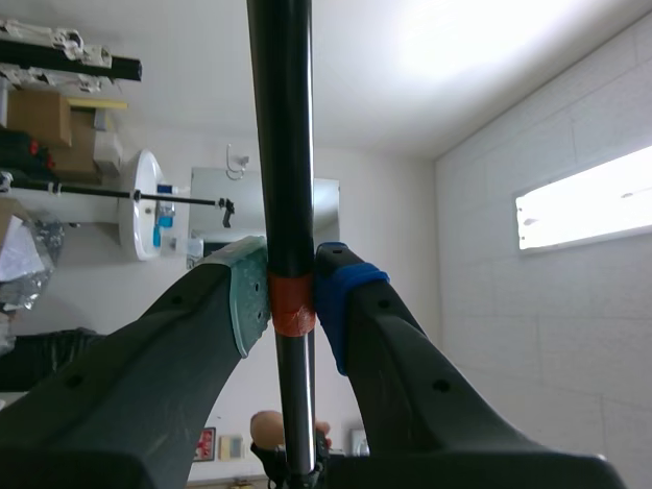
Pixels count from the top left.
**At what distance from the camera does point <444, 342> appear in metres? Return JSON.**
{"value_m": 2.7}

**Roughly how far is point <139, 13> from point <444, 342> in the actual scene in metres? Return JSON.**
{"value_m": 2.4}

**Would you say point <139, 13> sits under 3 m away from the camera? Return JSON.**
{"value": true}

**What depth would a depth sensor at the camera report for point <52, 224> in metres? Return JSON.**
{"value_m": 2.0}

**Need depth of point <500, 338> from the camera. Report lengths in metres. Return JSON.**
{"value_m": 2.1}

**What's the range from the camera to point <561, 156> in metres? Return JSON.**
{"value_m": 1.7}

**How far into the scene is point <85, 117>, counting from the camera in metres? Return JSON.**
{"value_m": 2.2}

